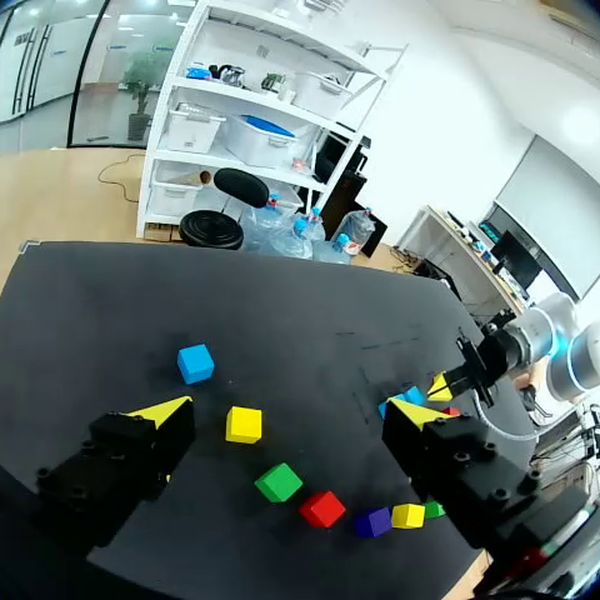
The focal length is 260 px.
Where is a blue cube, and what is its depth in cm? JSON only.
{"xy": [196, 365], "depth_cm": 25.6}
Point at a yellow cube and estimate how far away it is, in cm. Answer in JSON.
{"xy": [244, 421], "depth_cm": 23.7}
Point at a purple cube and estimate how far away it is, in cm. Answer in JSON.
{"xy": [371, 524], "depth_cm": 19.7}
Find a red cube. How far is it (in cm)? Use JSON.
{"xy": [321, 509], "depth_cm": 19.8}
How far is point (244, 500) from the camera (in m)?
0.205
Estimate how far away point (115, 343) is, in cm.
25.5
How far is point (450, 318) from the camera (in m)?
0.674
